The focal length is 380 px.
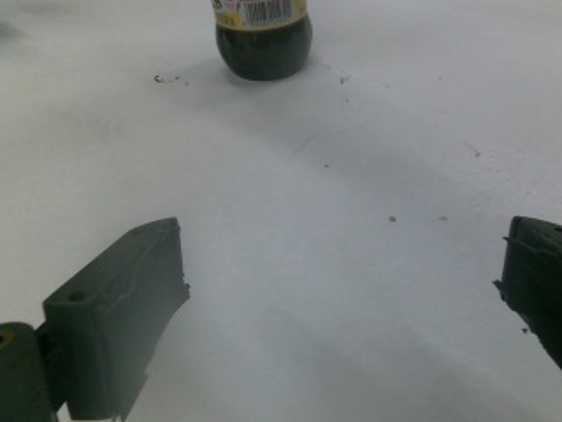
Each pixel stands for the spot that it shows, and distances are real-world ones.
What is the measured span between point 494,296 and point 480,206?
1.79 inches

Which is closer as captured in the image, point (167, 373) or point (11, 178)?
point (167, 373)

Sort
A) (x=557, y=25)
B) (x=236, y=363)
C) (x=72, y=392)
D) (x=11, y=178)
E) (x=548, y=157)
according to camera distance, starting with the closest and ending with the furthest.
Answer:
1. (x=72, y=392)
2. (x=236, y=363)
3. (x=548, y=157)
4. (x=11, y=178)
5. (x=557, y=25)

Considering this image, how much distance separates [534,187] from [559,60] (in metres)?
0.14

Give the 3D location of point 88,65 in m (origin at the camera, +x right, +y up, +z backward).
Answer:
(-0.146, 0.111, -0.301)

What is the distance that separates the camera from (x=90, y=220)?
18.3 centimetres

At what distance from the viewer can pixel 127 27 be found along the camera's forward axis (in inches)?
13.85

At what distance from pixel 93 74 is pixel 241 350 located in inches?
9.86

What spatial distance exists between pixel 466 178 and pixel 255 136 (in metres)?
0.11

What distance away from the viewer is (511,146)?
0.618 feet

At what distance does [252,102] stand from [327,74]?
2.27 inches

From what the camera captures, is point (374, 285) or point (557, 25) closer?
point (374, 285)

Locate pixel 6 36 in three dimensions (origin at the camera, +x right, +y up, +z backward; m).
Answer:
(-0.247, 0.158, -0.360)

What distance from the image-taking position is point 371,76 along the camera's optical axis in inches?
9.87

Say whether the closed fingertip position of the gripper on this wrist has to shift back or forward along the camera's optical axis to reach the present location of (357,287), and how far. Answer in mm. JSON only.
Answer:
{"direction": "forward", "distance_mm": 32}

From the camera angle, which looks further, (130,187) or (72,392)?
(130,187)

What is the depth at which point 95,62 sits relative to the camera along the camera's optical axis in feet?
1.00

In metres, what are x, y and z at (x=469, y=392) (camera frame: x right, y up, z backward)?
(0.058, -0.056, -0.113)

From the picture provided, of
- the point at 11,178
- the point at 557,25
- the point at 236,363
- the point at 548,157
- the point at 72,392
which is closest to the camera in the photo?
the point at 72,392

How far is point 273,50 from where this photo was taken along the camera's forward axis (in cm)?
24.0

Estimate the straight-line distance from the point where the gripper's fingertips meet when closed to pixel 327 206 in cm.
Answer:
6.2

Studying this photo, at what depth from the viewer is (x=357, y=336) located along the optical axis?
13.0cm

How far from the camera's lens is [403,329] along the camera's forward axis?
129 millimetres

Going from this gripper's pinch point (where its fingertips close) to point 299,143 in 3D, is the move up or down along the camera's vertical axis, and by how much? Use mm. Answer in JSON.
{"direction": "up", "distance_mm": 43}

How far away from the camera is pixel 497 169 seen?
0.584ft

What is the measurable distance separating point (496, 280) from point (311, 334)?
72 millimetres

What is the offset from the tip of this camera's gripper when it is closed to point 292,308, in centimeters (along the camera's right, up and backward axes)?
(-1.2, -2.9, -2.9)
